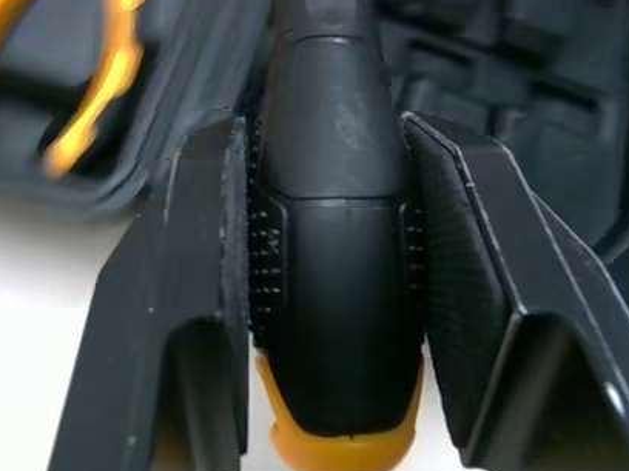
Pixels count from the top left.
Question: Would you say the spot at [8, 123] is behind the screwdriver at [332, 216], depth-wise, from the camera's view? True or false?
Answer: True.

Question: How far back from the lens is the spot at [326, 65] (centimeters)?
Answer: Roughly 8.1 centimeters.

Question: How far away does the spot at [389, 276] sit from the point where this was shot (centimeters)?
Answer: Roughly 7.4 centimeters.

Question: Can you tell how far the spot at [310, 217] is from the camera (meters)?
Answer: Roughly 0.073 meters.

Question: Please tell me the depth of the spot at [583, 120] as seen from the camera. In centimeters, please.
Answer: Roughly 17.4 centimeters.

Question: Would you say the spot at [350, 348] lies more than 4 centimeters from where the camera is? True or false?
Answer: True.

